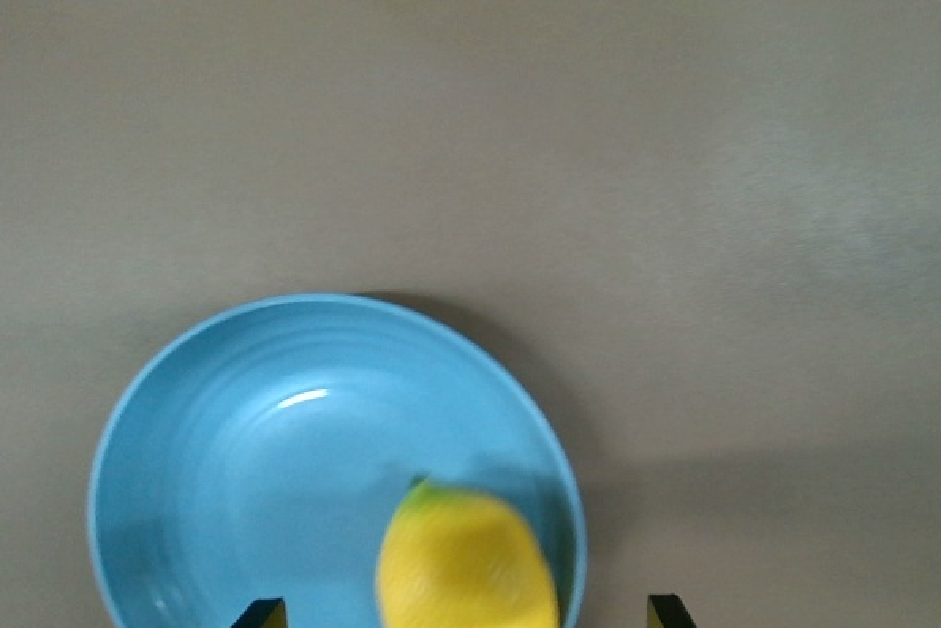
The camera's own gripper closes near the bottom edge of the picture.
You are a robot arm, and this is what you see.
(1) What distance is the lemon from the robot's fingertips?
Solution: 5.2 centimeters.
